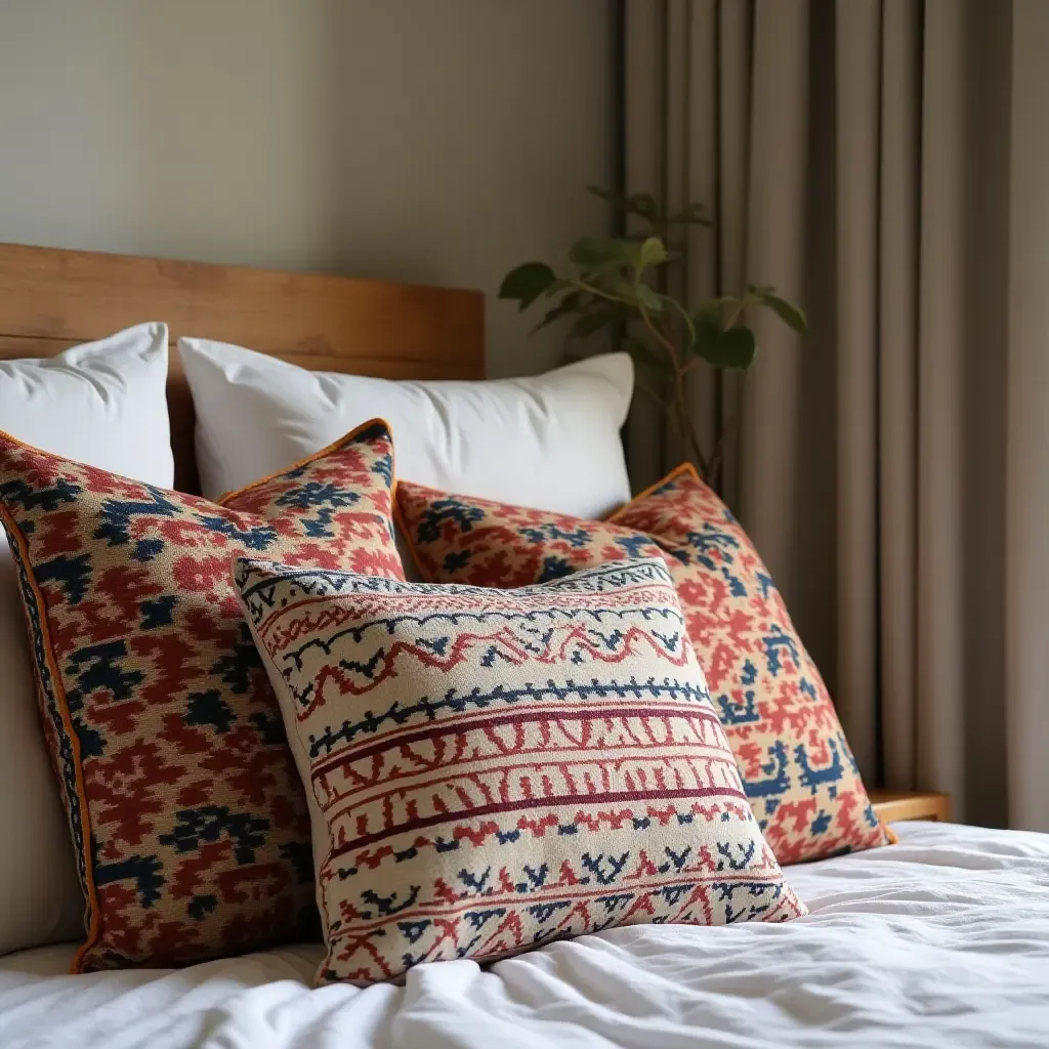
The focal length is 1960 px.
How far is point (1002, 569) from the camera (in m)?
2.81
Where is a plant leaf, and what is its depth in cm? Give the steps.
Position in the image: (603, 252)
Opposite edges: (569, 253), (640, 250)
Size in pixels = √((640 − 569)² + (253 − 250)²) = 71 px
Physical size ≈ 10.4 cm
Depth = focal length × physical size / size in pixels = 1960 × 10.4 / 71 = 287.1 cm
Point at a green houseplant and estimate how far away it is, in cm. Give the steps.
Position in the image: (648, 309)
Opposite edges: (573, 247), (745, 370)
Size in pixels = √((745 − 573)² + (370 − 247)²) = 211 px
Physical size ≈ 32.6 cm
Depth = focal length × physical size / size in pixels = 1960 × 32.6 / 211 = 302.8 cm
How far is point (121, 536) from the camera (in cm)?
201.7
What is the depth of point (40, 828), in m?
2.01
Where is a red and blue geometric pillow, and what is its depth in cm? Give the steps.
Position in the image: (504, 765)
Opposite edges: (273, 676), (801, 908)
Size in pixels = √((801 − 273)² + (908 − 676)²) = 577 px
Physical size ≈ 57.2 cm
Depth = focal length × physical size / size in pixels = 1960 × 57.2 / 577 = 194.3 cm
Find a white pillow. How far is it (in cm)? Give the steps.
Position in the image: (424, 424)
Opposite edges: (194, 405), (619, 443)
Size in pixels = √((619 − 194)² + (443 − 405)²) = 427 px
Physical size ≈ 55.2 cm
Depth = focal length × physical size / size in pixels = 1960 × 55.2 / 427 = 253.4 cm
